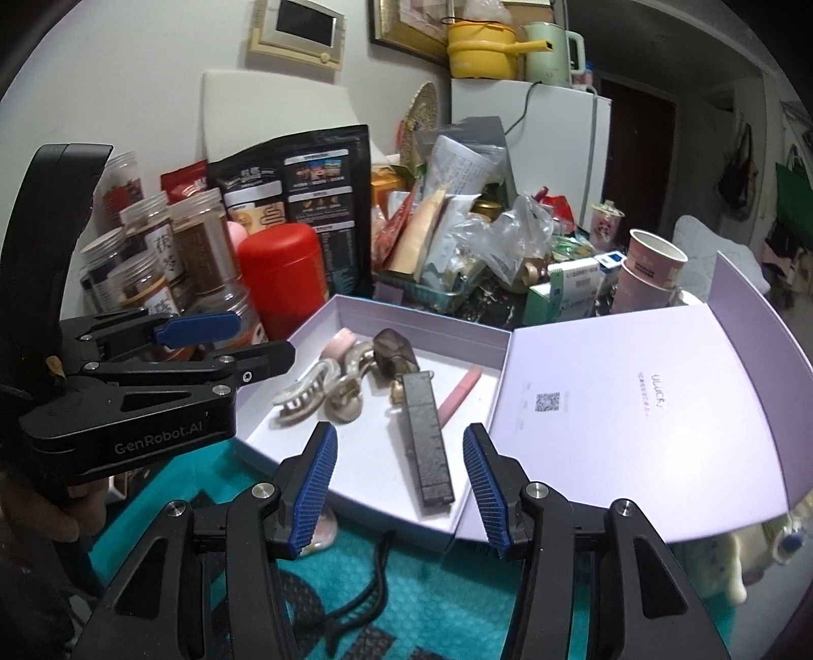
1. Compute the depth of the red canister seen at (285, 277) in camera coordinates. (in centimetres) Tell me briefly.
Estimated at 31.7 cm.
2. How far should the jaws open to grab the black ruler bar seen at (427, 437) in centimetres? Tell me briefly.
Around 2.5 cm across.
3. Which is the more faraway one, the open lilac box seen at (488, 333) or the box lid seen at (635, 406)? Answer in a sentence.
The open lilac box is the more distant one.
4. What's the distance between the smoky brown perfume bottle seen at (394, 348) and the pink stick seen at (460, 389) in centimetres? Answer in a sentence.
I get 8.0 cm.
